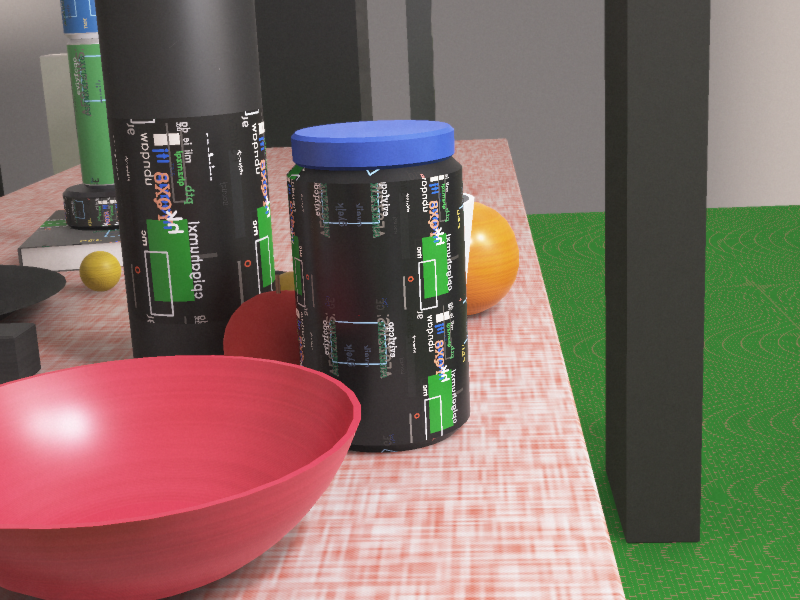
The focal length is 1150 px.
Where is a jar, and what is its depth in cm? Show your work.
Position in the image: (383, 274)
Edges: (295, 289), (465, 283)
Size in the image = √((465 - 295)² + (289 - 283)²) = 170 px
True size ≈ 8.2 cm
Distance = focal length · true size / size in the image = 1150 · 8.2 / 170 = 55.5 cm
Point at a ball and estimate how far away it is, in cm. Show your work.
Position in the image: (100, 271)
Edges: (100, 251), (100, 291)
Size in the image = 291 - 251 = 40 px
True size ≈ 3.1 cm
Distance = focal length · true size / size in the image = 1150 · 3.1 / 40 = 89.1 cm
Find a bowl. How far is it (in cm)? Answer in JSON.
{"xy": [160, 464], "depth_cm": 51.8}
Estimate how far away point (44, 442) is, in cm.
50.9
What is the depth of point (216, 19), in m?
0.616
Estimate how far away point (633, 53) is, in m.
1.781
